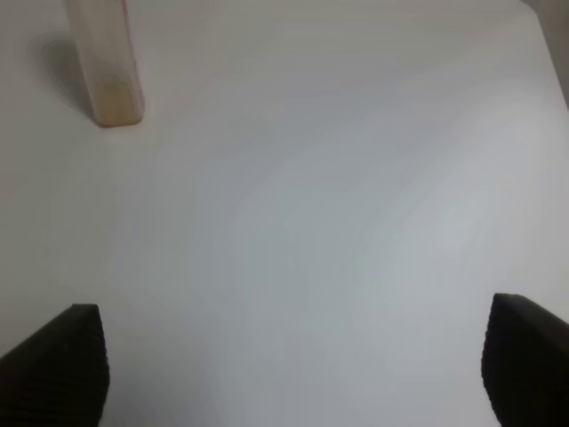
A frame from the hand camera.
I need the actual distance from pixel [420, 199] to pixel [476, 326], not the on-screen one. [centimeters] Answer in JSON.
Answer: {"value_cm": 12.7}
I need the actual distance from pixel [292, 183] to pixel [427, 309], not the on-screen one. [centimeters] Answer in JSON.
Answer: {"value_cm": 15.9}
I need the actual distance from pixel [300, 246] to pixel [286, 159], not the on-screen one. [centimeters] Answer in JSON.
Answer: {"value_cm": 9.9}
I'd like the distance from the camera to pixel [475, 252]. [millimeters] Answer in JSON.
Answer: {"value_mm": 467}
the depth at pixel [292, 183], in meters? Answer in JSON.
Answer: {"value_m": 0.489}
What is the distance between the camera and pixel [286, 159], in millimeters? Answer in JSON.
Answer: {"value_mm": 506}
